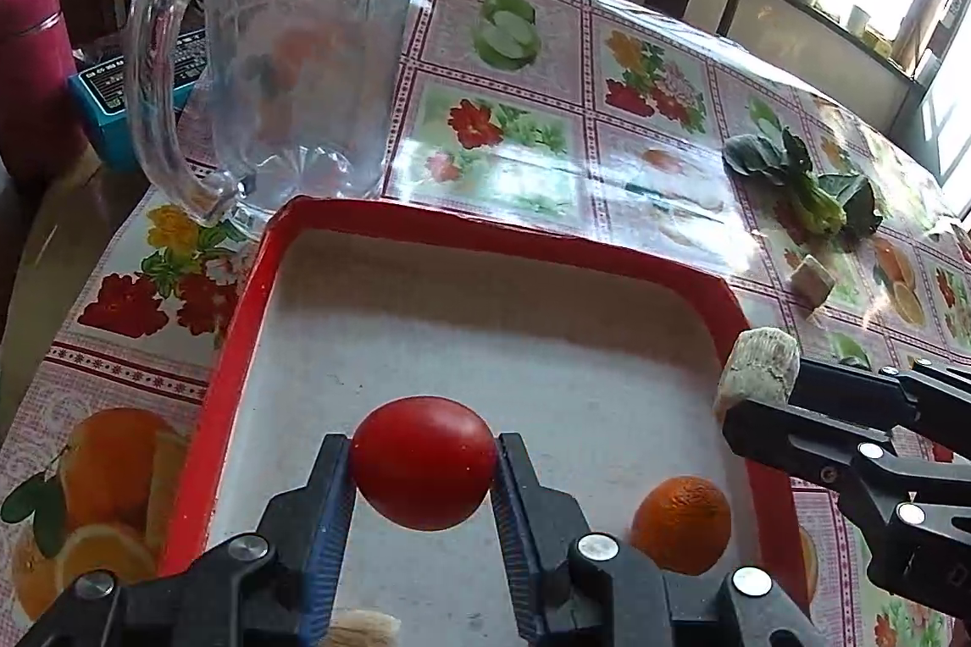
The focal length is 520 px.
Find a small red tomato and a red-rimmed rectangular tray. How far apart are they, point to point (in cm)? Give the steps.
Small red tomato: at (425, 456), depth ≈ 10.5 cm
Red-rimmed rectangular tray: at (590, 350), depth ≈ 21.2 cm
Offset in the image plane ≈ 7.2 cm
Depth offset = 21.2 − 10.5 = 10.7 cm
Straight-line distance = √(offset in the image plane² + depth offset²) = √(7.2² + 10.7²) = 12.9 cm
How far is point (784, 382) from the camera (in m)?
0.133
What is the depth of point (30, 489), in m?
0.140
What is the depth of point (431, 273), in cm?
21.6
